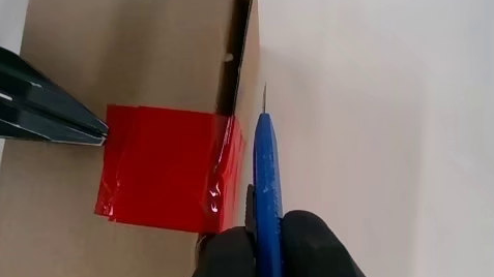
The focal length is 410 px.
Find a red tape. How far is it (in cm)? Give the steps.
Pixel: (166, 166)
Edges: (163, 229), (178, 110)
Size in the image = √((178 - 163)² + (229 - 110)²) = 120 px
Real size ≈ 4.2 cm
Distance from the camera = focal length × real size / size in the image = 410 × 4.2 / 120 = 14.3 cm
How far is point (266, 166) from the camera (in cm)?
9.8
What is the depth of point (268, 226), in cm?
8.3
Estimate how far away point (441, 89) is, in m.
0.20
